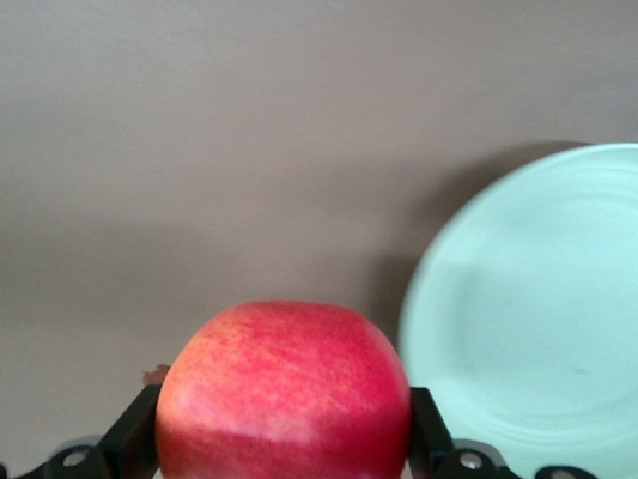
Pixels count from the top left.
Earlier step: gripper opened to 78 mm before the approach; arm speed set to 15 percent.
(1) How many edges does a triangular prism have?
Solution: Nine
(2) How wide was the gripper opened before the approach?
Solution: 78 mm
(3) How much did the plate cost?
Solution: Can't tell from the photo.
(4) Please report the distance between the lens and the counter @ x=235, y=99. Give it in inches. Digits only.
Solution: 10.5
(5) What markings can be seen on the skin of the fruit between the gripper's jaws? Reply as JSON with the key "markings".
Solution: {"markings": "pale yellowish streaks and mottling over red"}
(6) How far back from the lens is the spot at pixel x=314, y=19 in inches? Digits only.
Solution: 10.0
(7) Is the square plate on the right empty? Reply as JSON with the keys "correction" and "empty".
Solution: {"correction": "the plate is round, not square", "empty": "the part in view looks empty"}
